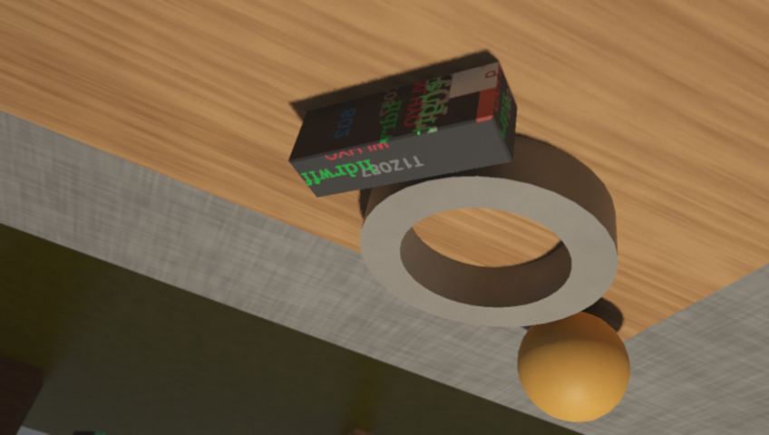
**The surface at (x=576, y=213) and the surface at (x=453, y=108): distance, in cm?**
6.7 cm

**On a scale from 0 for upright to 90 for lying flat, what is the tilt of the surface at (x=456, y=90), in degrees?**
0°

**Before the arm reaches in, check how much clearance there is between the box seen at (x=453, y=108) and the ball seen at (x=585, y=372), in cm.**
12.7 cm

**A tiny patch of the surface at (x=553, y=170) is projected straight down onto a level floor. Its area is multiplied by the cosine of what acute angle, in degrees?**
90°

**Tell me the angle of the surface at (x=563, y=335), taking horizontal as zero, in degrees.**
88°

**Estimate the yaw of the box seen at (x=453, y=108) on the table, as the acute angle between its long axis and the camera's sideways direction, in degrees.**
26°

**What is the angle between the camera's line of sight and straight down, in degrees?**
53°

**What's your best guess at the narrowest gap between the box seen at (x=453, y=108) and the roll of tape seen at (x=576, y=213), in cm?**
0.7 cm

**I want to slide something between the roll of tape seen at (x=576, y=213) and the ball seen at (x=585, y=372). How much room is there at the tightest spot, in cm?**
0.8 cm

